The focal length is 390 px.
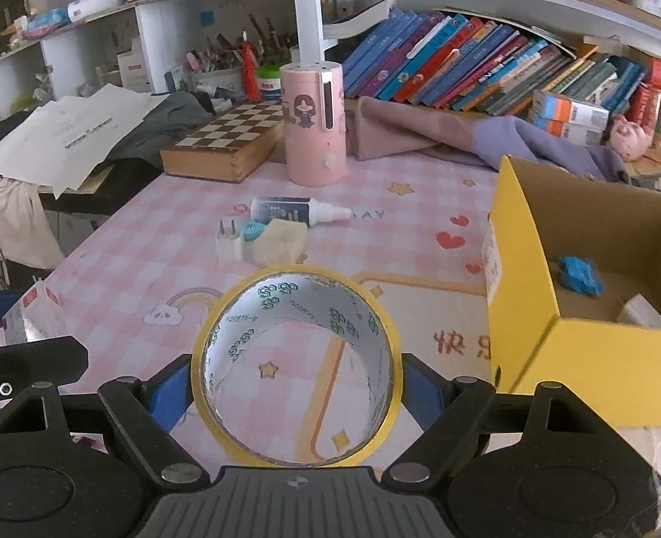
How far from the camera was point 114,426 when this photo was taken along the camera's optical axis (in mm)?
67

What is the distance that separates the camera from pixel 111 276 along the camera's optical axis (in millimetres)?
394

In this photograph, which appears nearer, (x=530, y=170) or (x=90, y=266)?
(x=530, y=170)

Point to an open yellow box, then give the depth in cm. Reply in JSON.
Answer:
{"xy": [593, 363], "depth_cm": 19.8}

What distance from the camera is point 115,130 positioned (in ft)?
2.000

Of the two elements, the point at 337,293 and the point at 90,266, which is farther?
the point at 90,266

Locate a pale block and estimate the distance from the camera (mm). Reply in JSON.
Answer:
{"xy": [279, 249], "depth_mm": 384}

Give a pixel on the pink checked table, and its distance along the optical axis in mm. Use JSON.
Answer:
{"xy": [152, 234], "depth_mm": 458}

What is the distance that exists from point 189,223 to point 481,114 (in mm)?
572

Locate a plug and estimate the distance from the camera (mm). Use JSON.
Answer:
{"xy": [229, 245], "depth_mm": 399}

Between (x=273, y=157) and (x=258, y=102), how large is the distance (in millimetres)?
197

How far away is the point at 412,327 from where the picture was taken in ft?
1.111

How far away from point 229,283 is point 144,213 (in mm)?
212

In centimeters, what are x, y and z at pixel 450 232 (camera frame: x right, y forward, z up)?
(14.3, 44.7, 4.3)

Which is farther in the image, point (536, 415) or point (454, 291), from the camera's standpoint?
point (454, 291)

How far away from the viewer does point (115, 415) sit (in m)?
0.070

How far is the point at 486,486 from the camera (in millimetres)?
52

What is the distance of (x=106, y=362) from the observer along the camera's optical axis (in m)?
0.305

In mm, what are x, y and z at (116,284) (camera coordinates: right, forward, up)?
(-236, 384, -18)

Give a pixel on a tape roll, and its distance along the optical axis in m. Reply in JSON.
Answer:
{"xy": [296, 367], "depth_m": 0.307}

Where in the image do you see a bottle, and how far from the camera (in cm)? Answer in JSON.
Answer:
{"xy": [294, 209], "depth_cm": 43.9}

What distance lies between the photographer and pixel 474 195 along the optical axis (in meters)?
0.513

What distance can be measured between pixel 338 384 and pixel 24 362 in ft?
0.764
